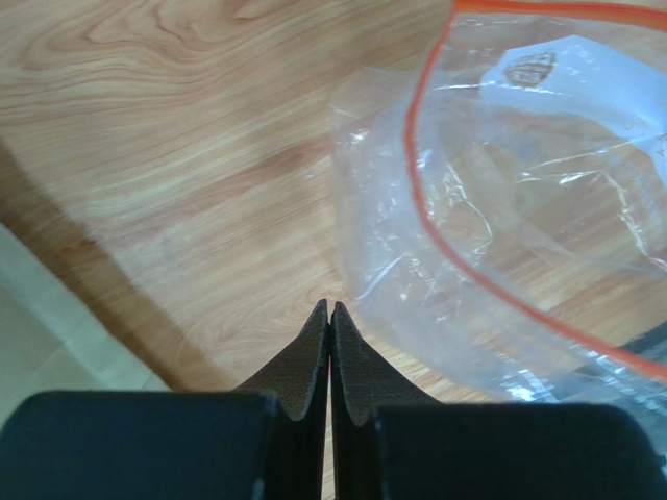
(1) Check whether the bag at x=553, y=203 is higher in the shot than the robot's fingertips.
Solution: yep
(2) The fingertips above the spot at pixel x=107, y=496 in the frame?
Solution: yep
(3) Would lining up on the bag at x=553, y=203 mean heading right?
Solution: yep
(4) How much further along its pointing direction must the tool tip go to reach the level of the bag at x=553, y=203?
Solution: 17.5 cm
